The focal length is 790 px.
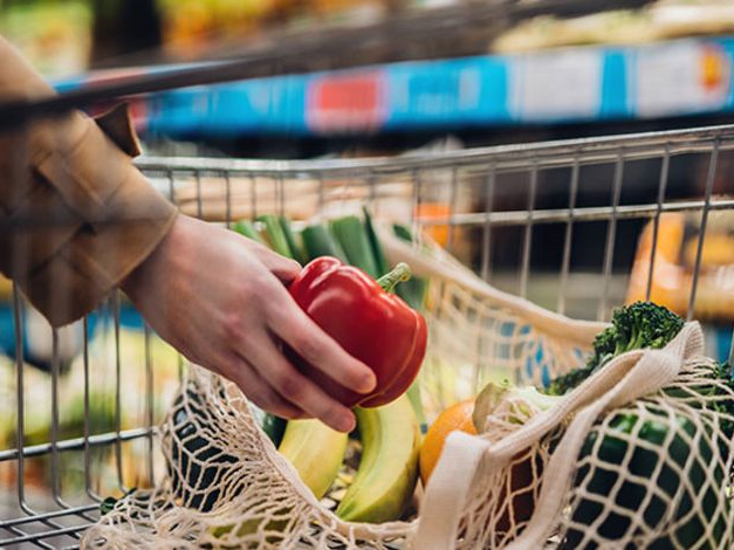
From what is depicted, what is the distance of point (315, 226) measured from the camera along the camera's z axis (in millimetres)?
1253

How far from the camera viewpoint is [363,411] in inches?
42.1

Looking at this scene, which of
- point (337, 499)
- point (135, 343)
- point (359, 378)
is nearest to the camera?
point (359, 378)

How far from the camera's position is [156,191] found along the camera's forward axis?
0.61 meters

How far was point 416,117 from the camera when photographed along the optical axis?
1.96 meters

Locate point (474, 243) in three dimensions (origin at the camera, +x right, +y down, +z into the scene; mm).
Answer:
(275, -79, 2015)

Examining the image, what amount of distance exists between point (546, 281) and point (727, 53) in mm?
627

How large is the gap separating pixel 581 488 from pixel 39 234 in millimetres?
422

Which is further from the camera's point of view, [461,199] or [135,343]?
[135,343]

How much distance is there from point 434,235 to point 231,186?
2.23ft

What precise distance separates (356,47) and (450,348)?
3.28 ft

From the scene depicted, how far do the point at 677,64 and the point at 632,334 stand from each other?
1.10 metres

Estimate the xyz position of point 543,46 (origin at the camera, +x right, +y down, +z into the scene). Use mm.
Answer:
(170, -220, 759)

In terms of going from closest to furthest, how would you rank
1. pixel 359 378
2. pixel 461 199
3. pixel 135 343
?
pixel 359 378 → pixel 461 199 → pixel 135 343

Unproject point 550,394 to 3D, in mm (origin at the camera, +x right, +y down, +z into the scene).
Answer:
(229, 150, 984)

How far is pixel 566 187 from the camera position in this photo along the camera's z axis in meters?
1.87

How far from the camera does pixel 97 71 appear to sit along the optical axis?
2.68 feet

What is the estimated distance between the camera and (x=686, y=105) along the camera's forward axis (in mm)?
1678

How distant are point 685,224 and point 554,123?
0.45 metres

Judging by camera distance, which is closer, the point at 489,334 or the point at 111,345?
the point at 489,334

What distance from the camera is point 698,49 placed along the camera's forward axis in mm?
1644

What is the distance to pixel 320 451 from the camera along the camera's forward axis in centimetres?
95

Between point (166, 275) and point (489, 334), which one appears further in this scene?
point (489, 334)
